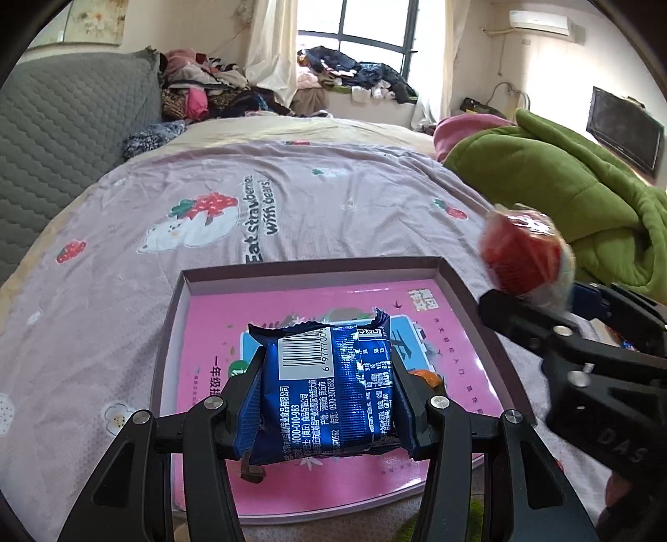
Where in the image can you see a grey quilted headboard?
(63, 138)

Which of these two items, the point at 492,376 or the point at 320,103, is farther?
the point at 320,103

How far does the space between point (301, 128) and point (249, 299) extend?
3.174 ft

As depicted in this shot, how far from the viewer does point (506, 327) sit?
0.301 ft

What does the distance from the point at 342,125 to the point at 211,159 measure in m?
0.780

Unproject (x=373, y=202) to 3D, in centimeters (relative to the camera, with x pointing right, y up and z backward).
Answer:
(7.6, 14.4, -42.7)

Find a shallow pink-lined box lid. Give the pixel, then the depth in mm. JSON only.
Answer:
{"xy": [459, 334], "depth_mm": 245}

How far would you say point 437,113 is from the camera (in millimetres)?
2017

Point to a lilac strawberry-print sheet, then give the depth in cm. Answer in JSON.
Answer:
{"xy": [292, 200], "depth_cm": 40.5}

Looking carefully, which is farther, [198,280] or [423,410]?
[198,280]

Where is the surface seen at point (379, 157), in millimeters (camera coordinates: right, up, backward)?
(130, 331, -598)

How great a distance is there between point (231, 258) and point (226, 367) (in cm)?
14.6

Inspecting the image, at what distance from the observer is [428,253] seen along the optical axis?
0.344m

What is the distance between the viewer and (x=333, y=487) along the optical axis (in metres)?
0.139

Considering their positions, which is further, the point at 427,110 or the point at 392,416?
the point at 427,110

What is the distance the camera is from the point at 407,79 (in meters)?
2.358

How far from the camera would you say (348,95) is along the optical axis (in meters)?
2.041

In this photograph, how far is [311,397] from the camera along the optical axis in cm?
8.9

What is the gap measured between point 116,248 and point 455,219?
56.7 centimetres

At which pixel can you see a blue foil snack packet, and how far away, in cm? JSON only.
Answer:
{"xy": [329, 384], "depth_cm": 9.2}

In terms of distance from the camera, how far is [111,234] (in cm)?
30.1
